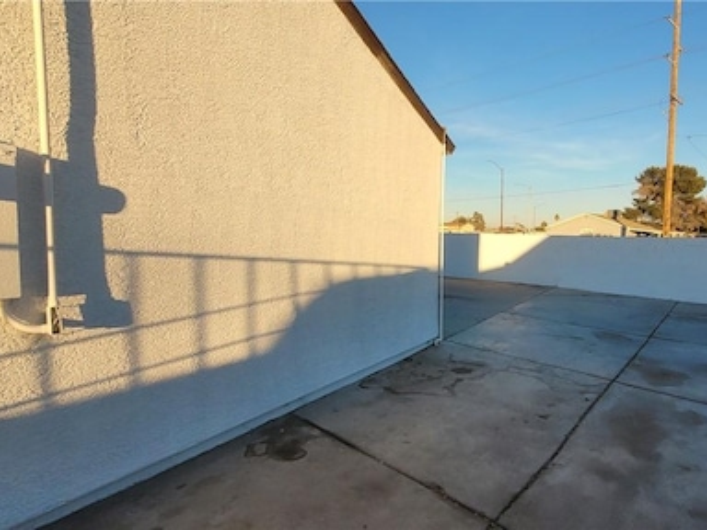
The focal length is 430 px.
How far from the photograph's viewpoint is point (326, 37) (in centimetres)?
358

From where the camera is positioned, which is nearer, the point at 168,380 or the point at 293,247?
the point at 168,380

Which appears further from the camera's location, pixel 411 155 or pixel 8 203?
pixel 411 155

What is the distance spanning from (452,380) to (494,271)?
9.29 meters

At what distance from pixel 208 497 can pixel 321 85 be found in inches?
115

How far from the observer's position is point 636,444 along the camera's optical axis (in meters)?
2.68

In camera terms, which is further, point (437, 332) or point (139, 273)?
point (437, 332)

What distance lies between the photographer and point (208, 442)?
9.91ft

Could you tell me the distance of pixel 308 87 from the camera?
11.4ft

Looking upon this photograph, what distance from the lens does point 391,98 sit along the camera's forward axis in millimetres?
4330

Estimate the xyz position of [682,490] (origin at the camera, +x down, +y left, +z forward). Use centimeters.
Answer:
(126, -184, 215)

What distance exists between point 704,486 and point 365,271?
3.01 m

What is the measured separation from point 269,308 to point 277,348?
324 millimetres

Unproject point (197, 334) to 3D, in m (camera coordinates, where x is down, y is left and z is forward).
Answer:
(0.42, 0.92, 2.90)

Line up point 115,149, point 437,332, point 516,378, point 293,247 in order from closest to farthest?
point 115,149, point 293,247, point 516,378, point 437,332

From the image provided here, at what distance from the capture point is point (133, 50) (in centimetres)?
251

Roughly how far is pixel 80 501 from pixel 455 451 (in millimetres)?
2055

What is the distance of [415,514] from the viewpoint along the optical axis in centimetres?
219

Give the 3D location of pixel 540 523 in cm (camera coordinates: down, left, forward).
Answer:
(128, -93, 203)

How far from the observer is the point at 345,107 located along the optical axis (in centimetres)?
382

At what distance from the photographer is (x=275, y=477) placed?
2.63 metres

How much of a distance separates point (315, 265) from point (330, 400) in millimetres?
1153

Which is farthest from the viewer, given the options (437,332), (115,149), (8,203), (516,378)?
(437,332)
